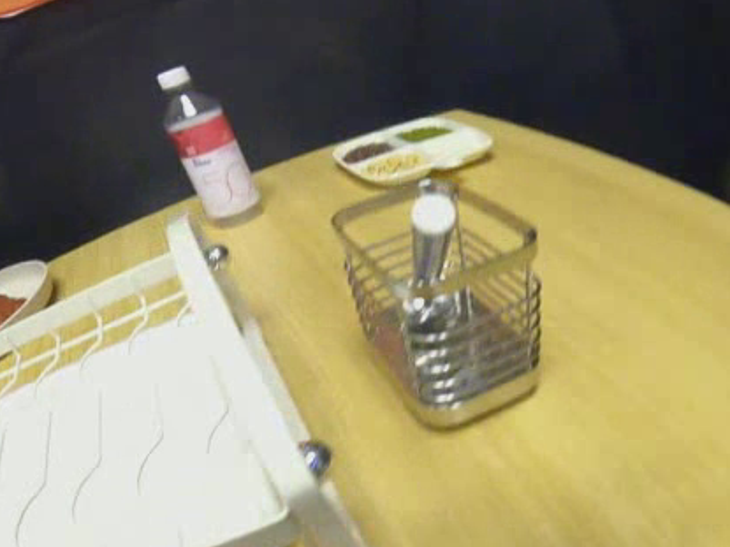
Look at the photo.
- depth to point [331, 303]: 40.0 centimetres
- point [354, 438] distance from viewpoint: 27.0 centimetres
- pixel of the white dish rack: [41, 486]
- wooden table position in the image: [657, 433]
